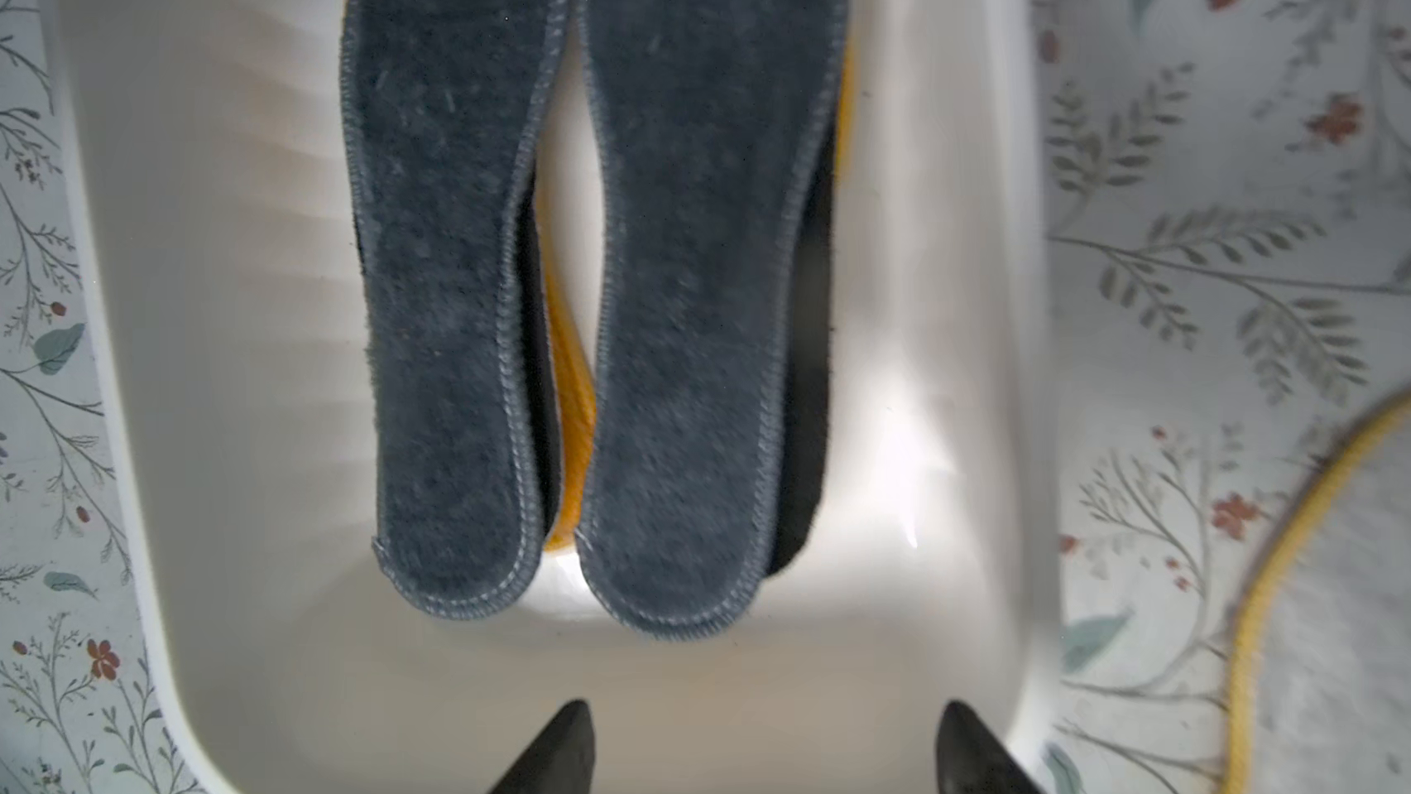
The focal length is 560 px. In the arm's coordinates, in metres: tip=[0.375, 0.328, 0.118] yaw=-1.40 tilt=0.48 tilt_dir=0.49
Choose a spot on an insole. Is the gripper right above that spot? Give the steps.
Insole: pixel (455, 1)
Going straight down, the gripper lands at: (821, 567)
Gap right in the picture ≈ -0.115 m
Gap up in the picture ≈ 0.175 m
Picture right, in the arm's axes = (cos(yaw), sin(yaw)) = (cos(-1.40), sin(-1.40)) = (0.170, -0.985)
Picture up, in the arm's axes = (-sin(yaw), cos(yaw)) = (0.985, 0.170)
Move = gap right * picture right + gap up * picture up = -0.115 * (0.170, -0.985) + 0.175 * (0.985, 0.170) = (0.153, 0.143) m
Target = tip + move = (0.375, 0.328) + (0.153, 0.143) = (0.528, 0.471) m
Length of the move = sqrt(0.153^2 + 0.143^2) = 0.209 m
Lined up (within 0.02 m)? 0.209 >= 0.02, so no
